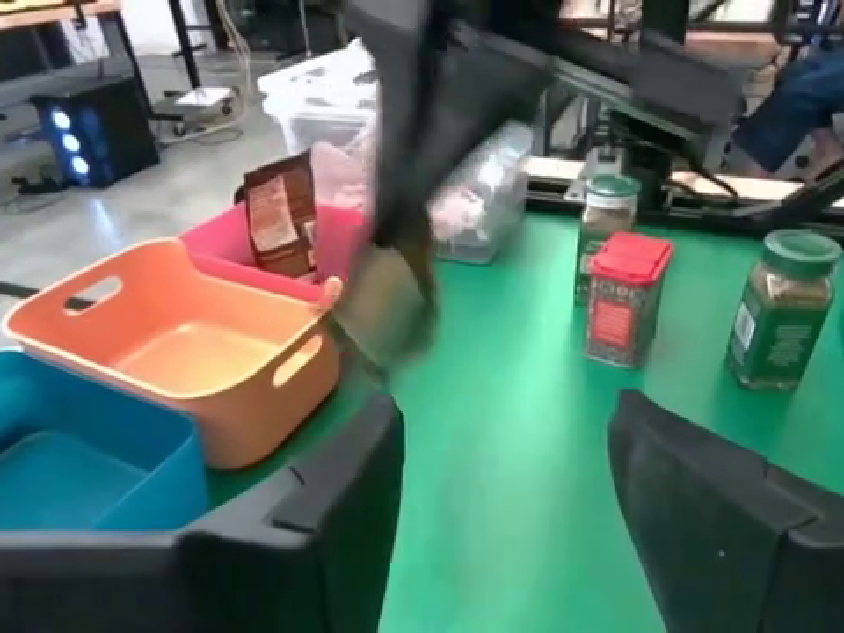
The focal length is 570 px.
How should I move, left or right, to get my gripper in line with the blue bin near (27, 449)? left
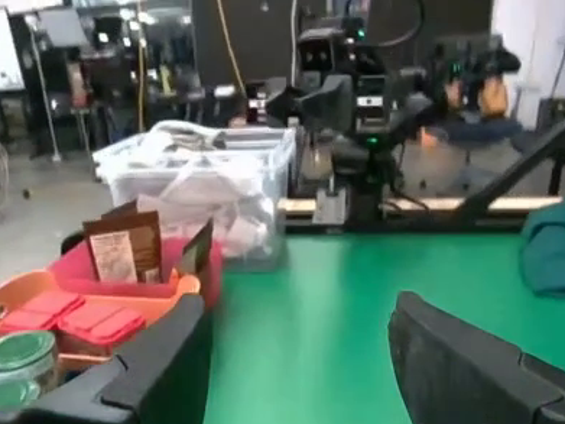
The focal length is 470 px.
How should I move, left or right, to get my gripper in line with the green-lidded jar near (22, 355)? left
